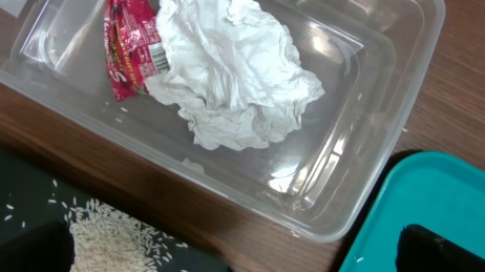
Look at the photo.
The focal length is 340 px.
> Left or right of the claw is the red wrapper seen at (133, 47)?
left
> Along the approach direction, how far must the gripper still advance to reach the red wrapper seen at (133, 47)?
8.8 inches
